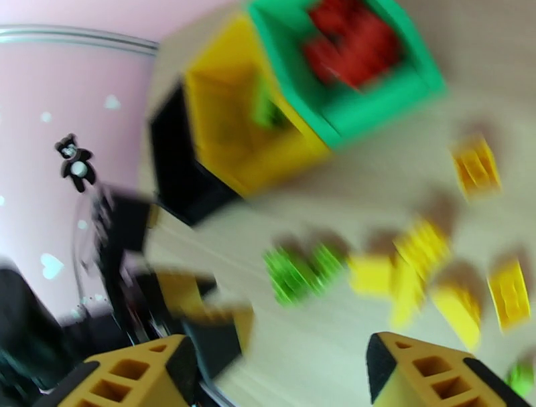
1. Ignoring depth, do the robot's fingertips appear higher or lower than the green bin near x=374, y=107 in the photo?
lower
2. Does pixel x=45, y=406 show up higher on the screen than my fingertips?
no
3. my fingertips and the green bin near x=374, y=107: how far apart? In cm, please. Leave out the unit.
19.3
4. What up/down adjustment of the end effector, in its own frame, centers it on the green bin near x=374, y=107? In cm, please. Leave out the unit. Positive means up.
6.4
